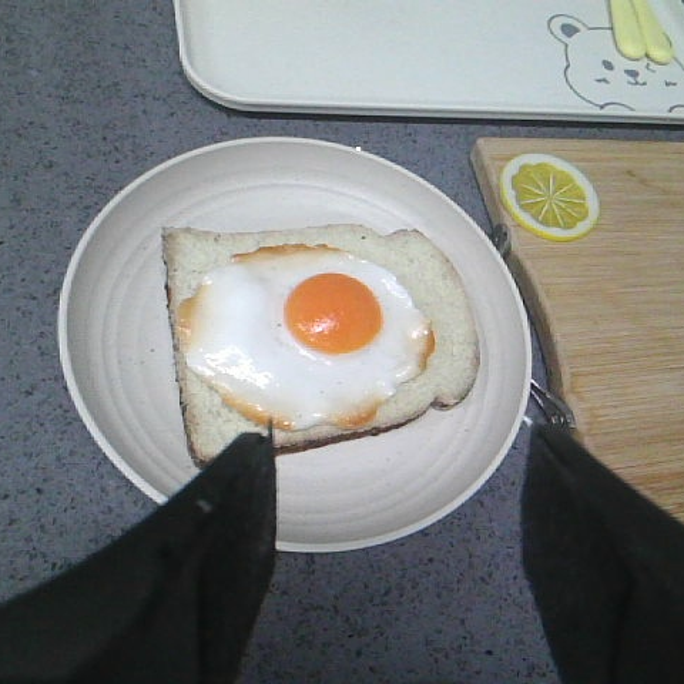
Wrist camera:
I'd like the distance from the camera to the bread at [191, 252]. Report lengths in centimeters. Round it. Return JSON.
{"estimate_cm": 30}
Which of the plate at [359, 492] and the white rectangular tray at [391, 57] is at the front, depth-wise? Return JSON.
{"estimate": "plate"}
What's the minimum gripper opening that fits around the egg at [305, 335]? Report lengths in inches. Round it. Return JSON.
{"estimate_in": 3}
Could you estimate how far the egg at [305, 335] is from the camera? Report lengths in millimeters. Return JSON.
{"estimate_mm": 292}
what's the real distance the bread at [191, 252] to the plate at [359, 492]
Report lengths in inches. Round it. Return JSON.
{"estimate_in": 5}
